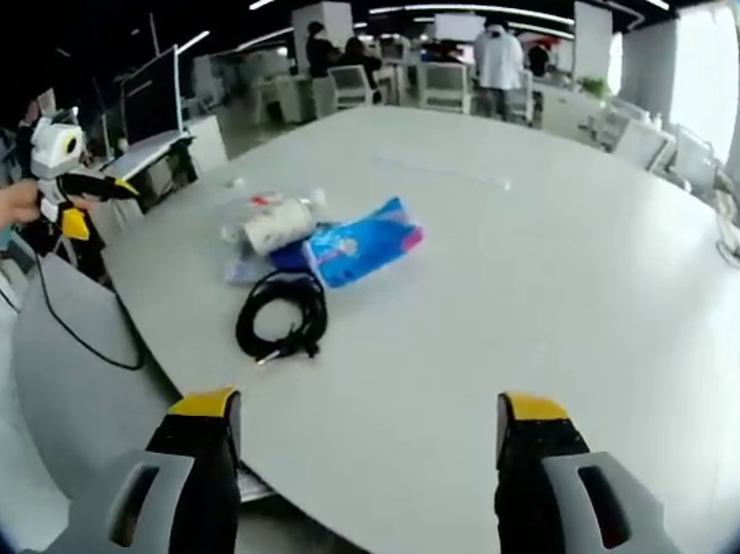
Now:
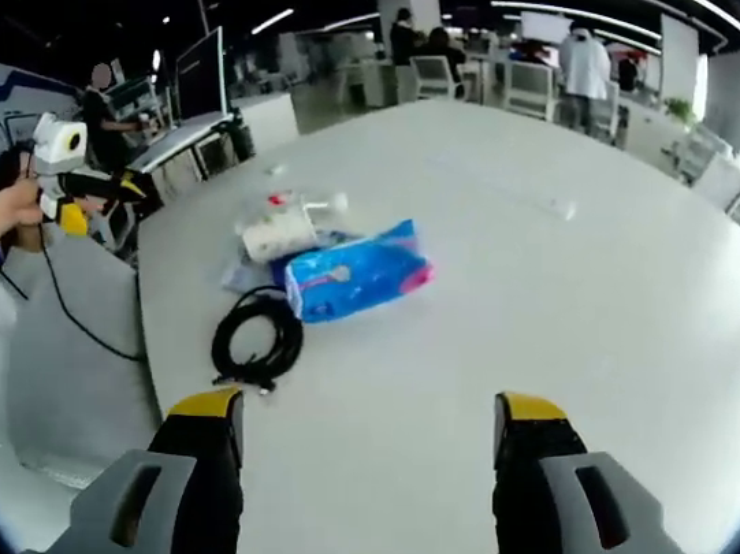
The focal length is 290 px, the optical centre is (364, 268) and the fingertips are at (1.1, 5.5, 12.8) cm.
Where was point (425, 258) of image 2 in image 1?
[415, 225]
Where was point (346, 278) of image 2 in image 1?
[354, 249]
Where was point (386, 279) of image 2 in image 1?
[388, 244]
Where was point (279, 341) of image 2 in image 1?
[307, 312]
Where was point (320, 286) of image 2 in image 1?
[334, 259]
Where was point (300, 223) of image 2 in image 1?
[299, 213]
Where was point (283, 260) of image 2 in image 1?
[287, 248]
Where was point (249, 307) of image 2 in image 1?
[263, 293]
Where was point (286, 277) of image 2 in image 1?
[305, 253]
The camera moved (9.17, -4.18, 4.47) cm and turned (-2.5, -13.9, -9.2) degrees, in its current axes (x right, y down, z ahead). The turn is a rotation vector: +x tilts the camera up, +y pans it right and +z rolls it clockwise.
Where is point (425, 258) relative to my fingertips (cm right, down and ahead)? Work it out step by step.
In image 1: (415, 225)
Lens distortion: small
Corrected for the turn = (415, 225) rotated by (2.5, 13.9, 9.2) degrees = (501, 223)
Parallax in x = 501 - 425 = 76 px
Pixels from centre = 501 - 364 = 137 px
Depth = (focal length * move right - pixels from centre * move ahead) / parallax = (290 * 9.17 - 137 * 4.47) / 76 = (2659.3 - 612.39) / 76 = 2046.91 / 76 = 26.9 cm
Right of the camera = (x - centre x) * depth / focal length = (425 - 364) * 26.9 / 290 = 5.7 cm
Down from the camera = (y - centre y) * depth / focal length = (258 - 268) * 26.9 / 290 = -0.9 cm
Offset = (right, down, depth) - fingertips = (5.7, -0.9, 26.9) - (1.1, 5.5, 12.8) = (4.6, -6.4, 14.1) cm
Would the fingertips close on that exact spot? no
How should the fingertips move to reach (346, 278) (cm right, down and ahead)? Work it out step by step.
In image 1: (354, 249)
Lens distortion: small
Corrected for the turn = (354, 249) rotated by (2.5, 13.9, 9.2) degrees = (429, 240)
Parallax in x = 429 - 346 = 83 px
Pixels from centre = 429 - 364 = 65 px
Depth = (focal length * move right - pixels from centre * move ahead) / parallax = (290 * 9.17 - 65 * 4.47) / 83 = (2659.3 - 290.55) / 83 = 2368.75 / 83 = 28.5 cm
Right of the camera = (x - centre x) * depth / focal length = (346 - 364) * 28.5 / 290 = -1.8 cm
Down from the camera = (y - centre y) * depth / focal length = (278 - 268) * 28.5 / 290 = 1.0 cm
Offset = (right, down, depth) - fingertips = (-1.8, 1.0, 28.5) - (1.1, 5.5, 12.8) = (-2.9, -4.5, 15.7) cm
Would the fingertips close on that exact spot? no
